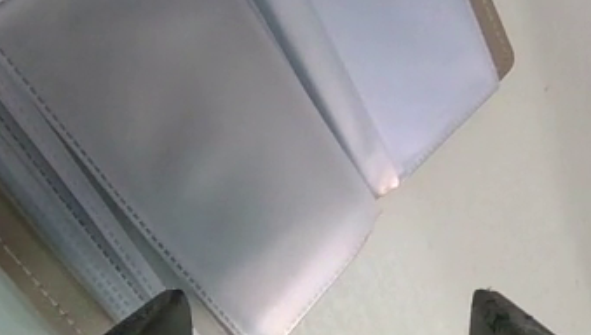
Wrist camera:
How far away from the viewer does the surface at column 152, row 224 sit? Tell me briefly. 162 mm from the camera.
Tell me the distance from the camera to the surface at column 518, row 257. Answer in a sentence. The surface at column 518, row 257 sits about 261 mm away.
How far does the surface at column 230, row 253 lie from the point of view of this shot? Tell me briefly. Approximately 171 mm.
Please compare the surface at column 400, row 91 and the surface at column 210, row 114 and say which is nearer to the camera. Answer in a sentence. Pretty sure it's the surface at column 210, row 114.
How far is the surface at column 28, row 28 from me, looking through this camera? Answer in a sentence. I'd say 147 mm.
